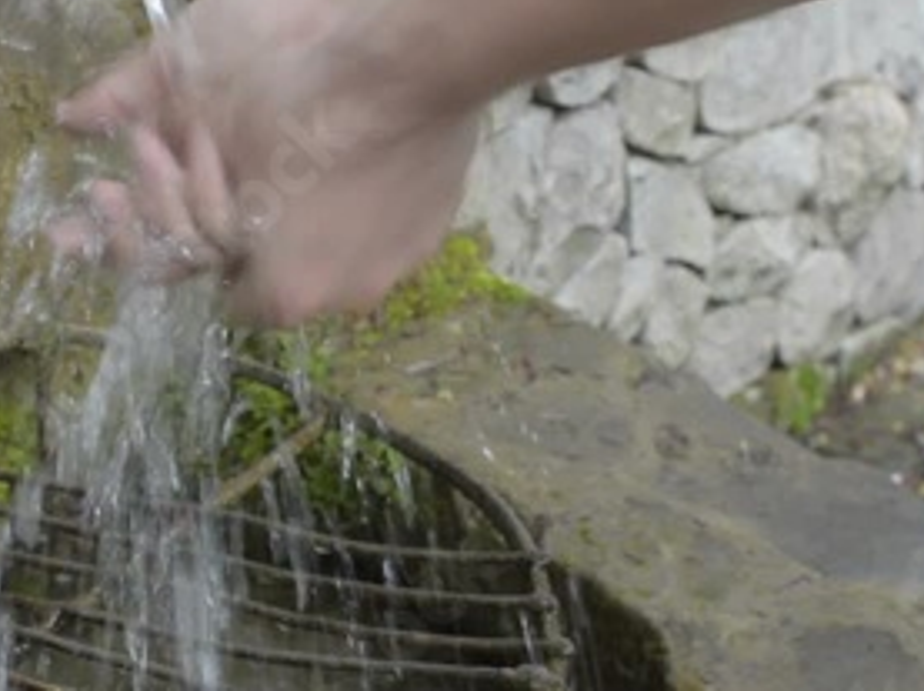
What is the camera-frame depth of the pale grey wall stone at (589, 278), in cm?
310.2
